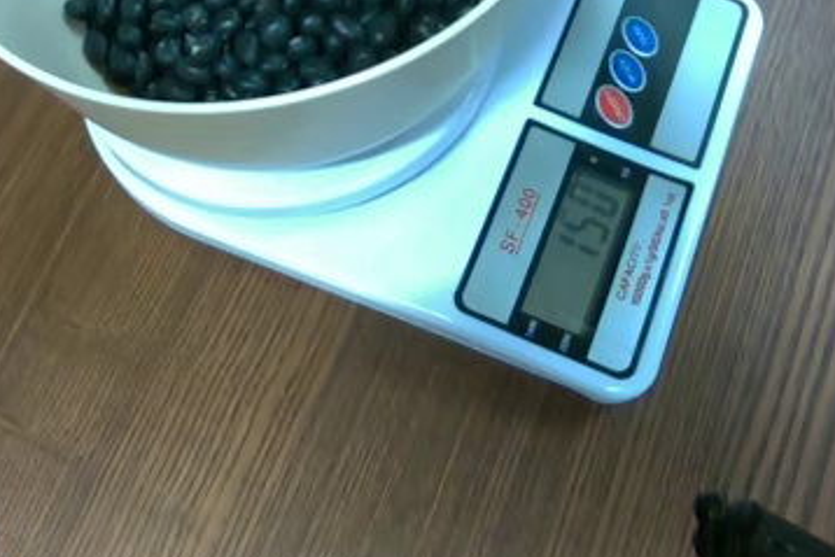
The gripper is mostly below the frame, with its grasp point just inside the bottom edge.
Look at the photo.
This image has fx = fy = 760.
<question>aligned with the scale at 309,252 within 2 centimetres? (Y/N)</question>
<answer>N</answer>
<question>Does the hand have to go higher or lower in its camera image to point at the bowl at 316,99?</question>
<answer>Up</answer>
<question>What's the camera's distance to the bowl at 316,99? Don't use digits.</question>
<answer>Fifteen centimetres</answer>
